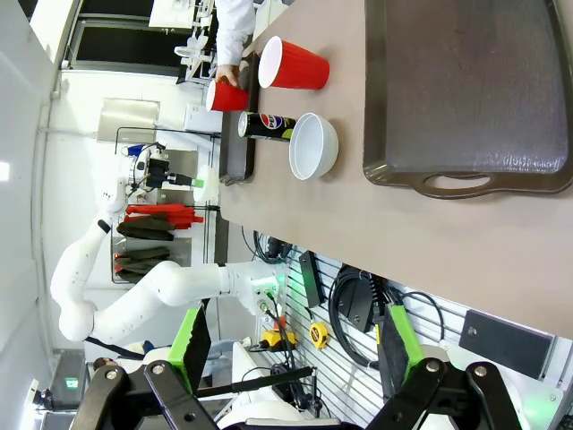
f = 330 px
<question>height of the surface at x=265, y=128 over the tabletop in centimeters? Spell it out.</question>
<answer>seven centimetres</answer>
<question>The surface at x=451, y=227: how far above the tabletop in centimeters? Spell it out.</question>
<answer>zero centimetres</answer>
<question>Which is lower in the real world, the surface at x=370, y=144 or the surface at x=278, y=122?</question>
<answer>the surface at x=370, y=144</answer>
